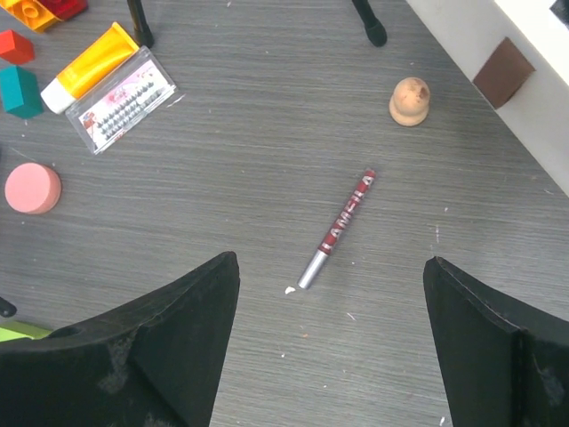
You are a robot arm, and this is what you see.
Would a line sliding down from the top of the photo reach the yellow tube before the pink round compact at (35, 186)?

Yes.

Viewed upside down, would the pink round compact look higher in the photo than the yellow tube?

Yes.

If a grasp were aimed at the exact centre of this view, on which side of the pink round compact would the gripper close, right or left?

Right.

